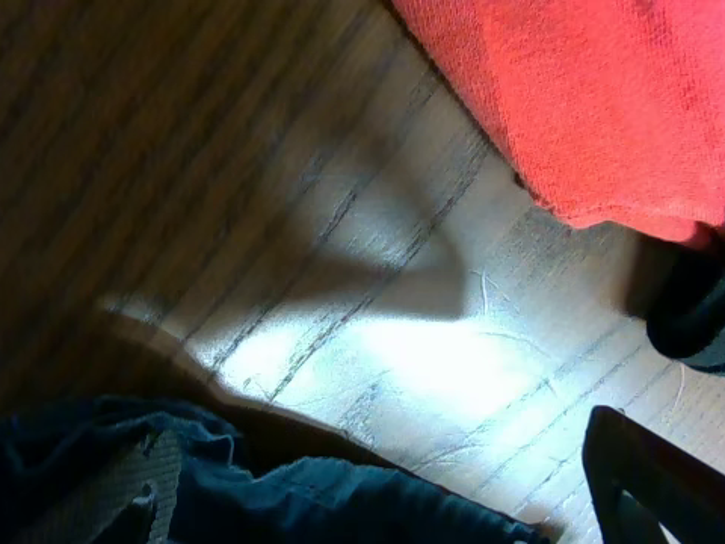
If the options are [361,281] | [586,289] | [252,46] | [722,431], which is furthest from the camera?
[722,431]

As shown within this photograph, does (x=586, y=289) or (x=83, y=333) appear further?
(x=586, y=289)

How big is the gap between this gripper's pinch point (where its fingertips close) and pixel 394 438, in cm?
2.5

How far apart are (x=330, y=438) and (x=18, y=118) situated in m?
0.084

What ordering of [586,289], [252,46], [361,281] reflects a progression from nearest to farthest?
1. [252,46]
2. [361,281]
3. [586,289]

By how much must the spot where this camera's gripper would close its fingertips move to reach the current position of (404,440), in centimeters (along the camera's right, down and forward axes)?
(0.7, 0.7, 2.5)

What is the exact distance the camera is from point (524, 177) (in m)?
0.090

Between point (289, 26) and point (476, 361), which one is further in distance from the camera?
point (476, 361)

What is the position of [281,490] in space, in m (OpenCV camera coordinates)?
(-0.011, 0.029, 0.066)

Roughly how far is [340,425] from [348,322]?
27mm

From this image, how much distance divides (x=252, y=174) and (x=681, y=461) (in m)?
0.082

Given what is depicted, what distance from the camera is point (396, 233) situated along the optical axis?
0.096m

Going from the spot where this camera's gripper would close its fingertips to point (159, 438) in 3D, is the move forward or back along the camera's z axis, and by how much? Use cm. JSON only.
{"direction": "back", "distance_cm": 1.9}

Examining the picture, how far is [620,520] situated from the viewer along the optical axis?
0.085 m

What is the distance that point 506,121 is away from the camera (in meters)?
0.083

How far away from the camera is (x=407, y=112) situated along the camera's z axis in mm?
87

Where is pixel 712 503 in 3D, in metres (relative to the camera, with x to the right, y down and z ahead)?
(0.048, 0.032, 0.065)

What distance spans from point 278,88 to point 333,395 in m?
0.063

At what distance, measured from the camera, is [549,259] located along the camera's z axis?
0.111 metres

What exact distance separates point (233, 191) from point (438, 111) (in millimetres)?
39

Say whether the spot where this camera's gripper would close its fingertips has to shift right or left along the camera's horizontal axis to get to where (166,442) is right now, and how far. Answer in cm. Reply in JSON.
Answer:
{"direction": "left", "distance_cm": 3.4}

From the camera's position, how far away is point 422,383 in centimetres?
11.4

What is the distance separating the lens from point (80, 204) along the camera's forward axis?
3.03 inches

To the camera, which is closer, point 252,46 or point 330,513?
point 252,46

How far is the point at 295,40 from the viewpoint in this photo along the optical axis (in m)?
0.077

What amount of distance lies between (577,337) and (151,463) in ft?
0.333

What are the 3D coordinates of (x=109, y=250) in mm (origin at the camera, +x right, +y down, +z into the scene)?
(-41, -4, 81)
